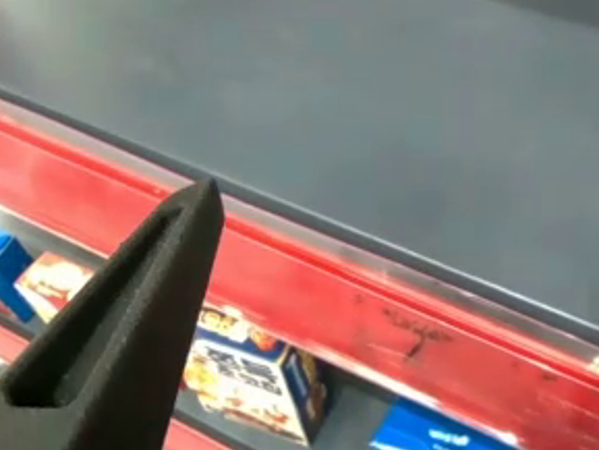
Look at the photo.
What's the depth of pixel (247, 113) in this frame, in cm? 26.1
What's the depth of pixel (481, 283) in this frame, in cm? 21.3
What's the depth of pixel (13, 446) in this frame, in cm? 7.6
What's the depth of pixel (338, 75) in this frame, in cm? 27.0
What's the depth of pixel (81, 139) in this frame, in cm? 26.4
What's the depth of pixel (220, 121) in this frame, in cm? 26.0
